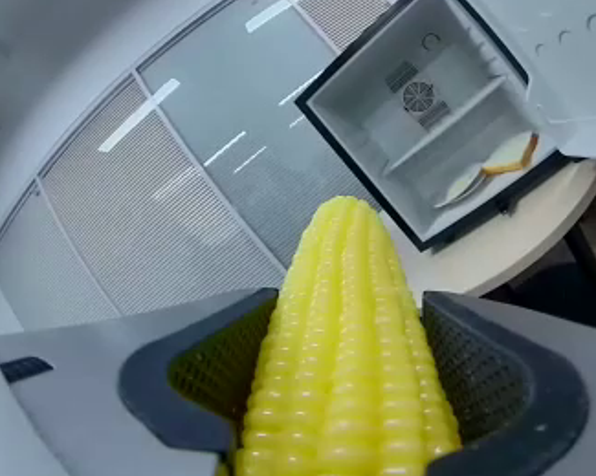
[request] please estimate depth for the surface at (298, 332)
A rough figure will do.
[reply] Roughly 0.1 metres
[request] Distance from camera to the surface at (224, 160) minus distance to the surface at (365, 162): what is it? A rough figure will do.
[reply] Roughly 1.0 metres
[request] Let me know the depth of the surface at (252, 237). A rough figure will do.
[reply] Roughly 1.6 metres
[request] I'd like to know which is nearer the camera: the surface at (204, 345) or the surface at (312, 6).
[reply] The surface at (204, 345)
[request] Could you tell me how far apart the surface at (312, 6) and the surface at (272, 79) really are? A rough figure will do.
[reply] Roughly 0.6 metres
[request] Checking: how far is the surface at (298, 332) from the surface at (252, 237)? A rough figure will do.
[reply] Roughly 1.6 metres
